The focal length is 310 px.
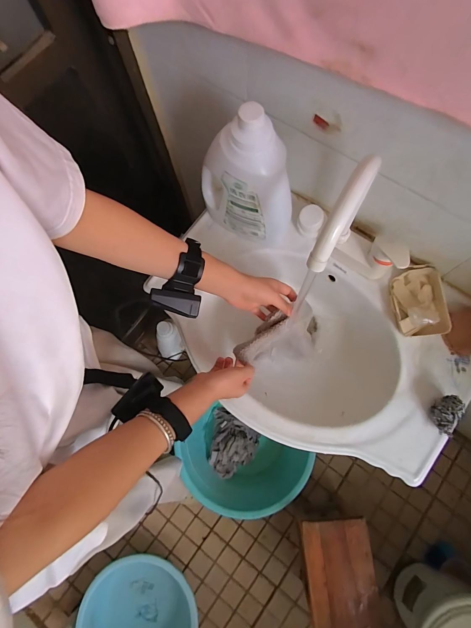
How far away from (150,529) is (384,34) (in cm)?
145.5

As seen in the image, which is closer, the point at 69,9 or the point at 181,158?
the point at 69,9

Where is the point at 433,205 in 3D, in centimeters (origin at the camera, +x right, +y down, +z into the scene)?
(30.4, -16.7, 47.9)

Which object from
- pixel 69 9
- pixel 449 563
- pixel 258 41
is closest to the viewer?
pixel 258 41

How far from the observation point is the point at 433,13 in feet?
0.957

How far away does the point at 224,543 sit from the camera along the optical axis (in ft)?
3.827

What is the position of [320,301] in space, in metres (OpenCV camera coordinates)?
(0.193, -0.029, 0.708)

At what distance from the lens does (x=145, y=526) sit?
3.821 feet

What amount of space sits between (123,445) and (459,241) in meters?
0.573

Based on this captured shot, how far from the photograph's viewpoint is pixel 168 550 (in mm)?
1143

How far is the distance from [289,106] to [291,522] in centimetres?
132.7

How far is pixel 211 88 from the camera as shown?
56.2 cm

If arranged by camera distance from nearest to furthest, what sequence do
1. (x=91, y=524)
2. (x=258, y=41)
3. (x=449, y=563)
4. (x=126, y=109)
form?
(x=91, y=524) < (x=258, y=41) < (x=126, y=109) < (x=449, y=563)

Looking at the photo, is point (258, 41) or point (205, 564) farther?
point (205, 564)

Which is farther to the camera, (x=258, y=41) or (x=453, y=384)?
(x=453, y=384)

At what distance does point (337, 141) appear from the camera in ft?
1.604

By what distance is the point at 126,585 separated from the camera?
112.2cm

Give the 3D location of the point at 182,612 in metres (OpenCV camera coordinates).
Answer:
(-0.185, 1.039, 1.087)

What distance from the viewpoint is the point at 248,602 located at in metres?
1.113

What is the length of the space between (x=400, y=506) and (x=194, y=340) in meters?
1.191

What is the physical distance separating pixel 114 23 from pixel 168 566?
1.380 meters

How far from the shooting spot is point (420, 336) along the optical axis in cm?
56.8

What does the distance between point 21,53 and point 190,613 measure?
1.558m
